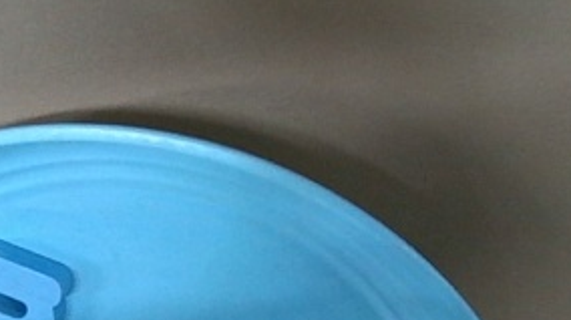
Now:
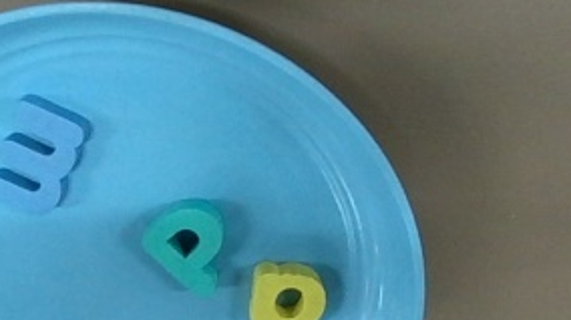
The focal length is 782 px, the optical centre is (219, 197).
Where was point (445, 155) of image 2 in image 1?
[557, 286]
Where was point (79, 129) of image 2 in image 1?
[55, 284]
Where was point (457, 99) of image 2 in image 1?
[569, 210]
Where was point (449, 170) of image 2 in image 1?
[564, 304]
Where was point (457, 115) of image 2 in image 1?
out of view
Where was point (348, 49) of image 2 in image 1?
[410, 153]
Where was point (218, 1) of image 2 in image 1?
[226, 102]
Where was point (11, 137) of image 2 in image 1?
out of view
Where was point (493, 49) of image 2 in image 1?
out of view
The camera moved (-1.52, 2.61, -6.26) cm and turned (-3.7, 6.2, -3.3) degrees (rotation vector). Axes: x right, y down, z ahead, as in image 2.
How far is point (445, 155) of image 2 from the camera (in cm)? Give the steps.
Match in image 1: (557, 286)
Lens distortion: small
Corrected for the turn = (557, 286) rotated by (3.7, -6.2, 3.3) degrees = (455, 249)
Disparity in y = 249 - 155 = 94 px
Pixels from centre = 249 - 197 = 52 px
Depth = (focal length * move down - pixels from centre * move ahead) / disparity = (782 * 2.61 - 52 * (-6.26)) / 94 = (2041.02 - (-325.52)) / 94 = 2366.54 / 94 = 25.2 cm
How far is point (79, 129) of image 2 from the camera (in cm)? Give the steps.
Match in image 1: (55, 284)
Lens distortion: small
Corrected for the turn = (55, 284) rotated by (3.7, -6.2, 3.3) degrees = (-38, 223)
Disparity in x = -38 - 79 = -117 px
Pixels from centre = -38 - 219 = -257 px
Depth = (focal length * move right - pixels from centre * move ahead) / disparity = (782 * (-1.52) - (-257) * (-6.26)) / (-117) = (-1188.64 - 1608.82) / (-117) = -2797.46 / (-117) = 23.9 cm
